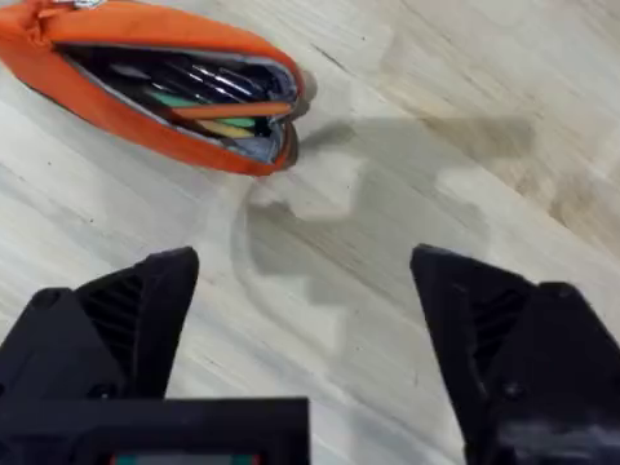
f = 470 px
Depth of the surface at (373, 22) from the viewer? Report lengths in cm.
I'd say 36.5 centimeters.
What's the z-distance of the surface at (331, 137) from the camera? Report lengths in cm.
Close to 38.3 centimeters.
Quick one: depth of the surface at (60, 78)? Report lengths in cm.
Somewhere near 31.0 centimeters.
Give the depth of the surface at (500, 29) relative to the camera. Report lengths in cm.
Depth: 36.3 centimeters.
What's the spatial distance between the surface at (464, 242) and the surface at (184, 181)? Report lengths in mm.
roughly 240 millimeters
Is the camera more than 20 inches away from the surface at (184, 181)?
No
